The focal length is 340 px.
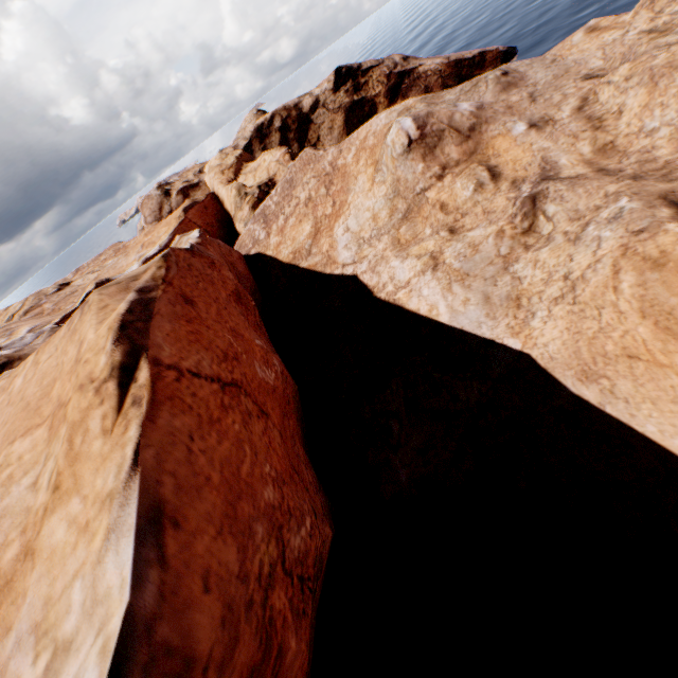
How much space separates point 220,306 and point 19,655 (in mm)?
6811

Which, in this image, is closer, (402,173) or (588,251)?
(588,251)

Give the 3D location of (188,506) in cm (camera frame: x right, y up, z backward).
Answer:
(-172, -191, -385)

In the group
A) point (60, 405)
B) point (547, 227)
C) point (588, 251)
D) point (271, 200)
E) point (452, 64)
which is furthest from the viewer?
point (452, 64)

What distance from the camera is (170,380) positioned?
5164 mm

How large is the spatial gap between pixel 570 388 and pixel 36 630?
1143 centimetres

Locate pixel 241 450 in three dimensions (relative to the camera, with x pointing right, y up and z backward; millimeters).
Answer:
(-1615, -1842, -5586)

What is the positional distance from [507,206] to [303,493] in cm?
1271

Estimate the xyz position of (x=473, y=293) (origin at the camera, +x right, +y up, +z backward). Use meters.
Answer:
(4.94, 1.66, -12.48)

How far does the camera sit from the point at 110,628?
2.83 meters

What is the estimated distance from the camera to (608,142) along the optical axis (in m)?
12.6

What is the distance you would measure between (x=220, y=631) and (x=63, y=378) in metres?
5.16

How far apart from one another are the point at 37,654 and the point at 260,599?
7.08 ft

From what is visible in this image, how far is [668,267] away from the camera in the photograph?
8547 millimetres

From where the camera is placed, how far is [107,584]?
316cm

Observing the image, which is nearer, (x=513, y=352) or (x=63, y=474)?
(x=63, y=474)

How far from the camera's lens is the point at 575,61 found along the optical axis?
15609 millimetres

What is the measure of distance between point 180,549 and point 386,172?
1895cm

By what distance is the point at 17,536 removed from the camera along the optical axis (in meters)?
4.38

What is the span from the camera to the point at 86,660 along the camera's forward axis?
281 centimetres

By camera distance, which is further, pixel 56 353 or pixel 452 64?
pixel 452 64

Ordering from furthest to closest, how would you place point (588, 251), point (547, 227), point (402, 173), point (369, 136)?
point (369, 136) > point (402, 173) > point (547, 227) > point (588, 251)

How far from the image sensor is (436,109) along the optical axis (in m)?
16.4
